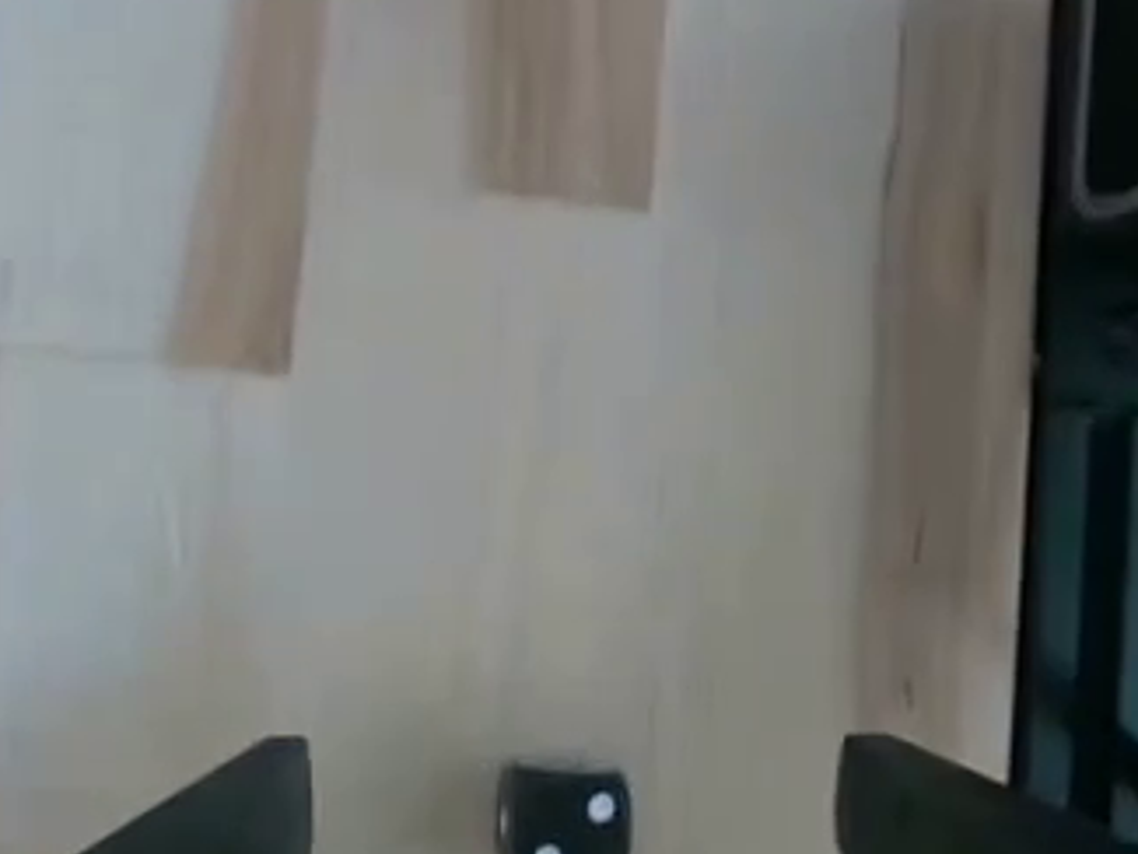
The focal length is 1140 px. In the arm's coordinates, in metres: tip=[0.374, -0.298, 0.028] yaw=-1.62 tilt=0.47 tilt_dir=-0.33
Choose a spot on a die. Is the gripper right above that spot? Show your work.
Die: pixel (561, 806)
Going straight down, the gripper lands at: (541, 769)
Error right in the picture ≈ 0.002 m
Error up in the picture ≈ -0.004 m
Picture right, in the arm's axes = (cos(yaw), sin(yaw)) = (cos(-1.62), sin(-1.62)) = (-0.049, -0.999)
Picture up, in the arm's axes = (-sin(yaw), cos(yaw)) = (0.999, -0.049)
Move = error right * picture right + error up * picture up = 0.002 * (-0.049, -0.999) + (-0.004) * (0.999, -0.049) = (-0.004, -0.002) m
Target = tip + move = (0.374, -0.298) + (-0.004, -0.002) = (0.370, -0.300) m
Distance to move = sqrt((-0.004)^2 + (-0.002)^2) = 0.004 m
Lined up (within 0.02 m)? 0.004 < 0.02, so yes
